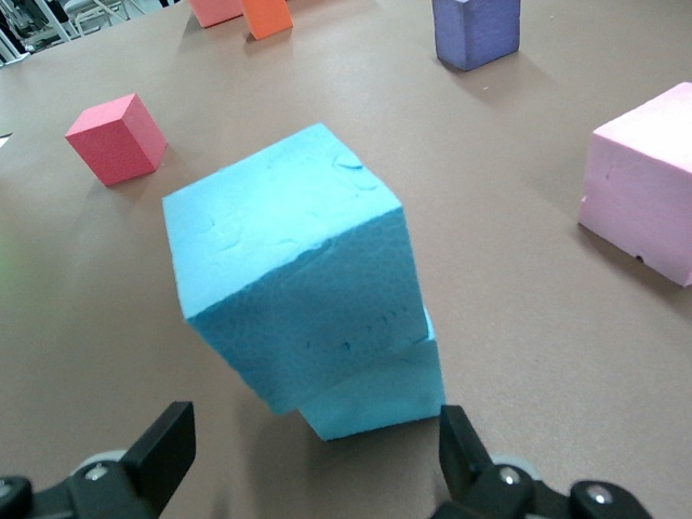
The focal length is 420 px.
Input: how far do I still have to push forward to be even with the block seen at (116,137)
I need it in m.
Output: 0.259
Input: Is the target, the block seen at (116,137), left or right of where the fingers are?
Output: left
